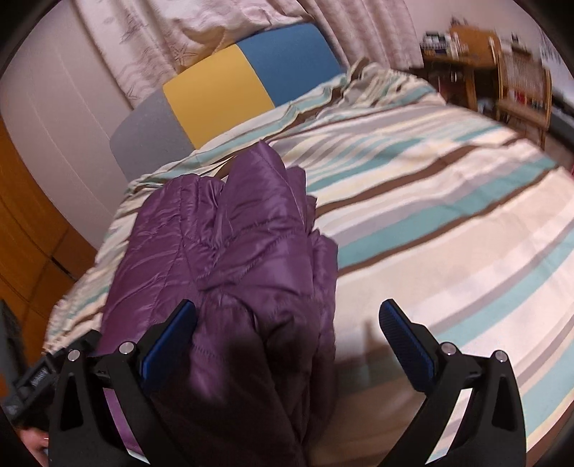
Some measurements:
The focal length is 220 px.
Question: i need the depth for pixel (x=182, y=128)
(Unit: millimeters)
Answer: ~781 millimeters

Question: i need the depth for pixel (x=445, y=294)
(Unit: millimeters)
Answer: ~135 millimeters

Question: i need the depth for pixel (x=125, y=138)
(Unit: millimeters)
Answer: ~743 millimeters

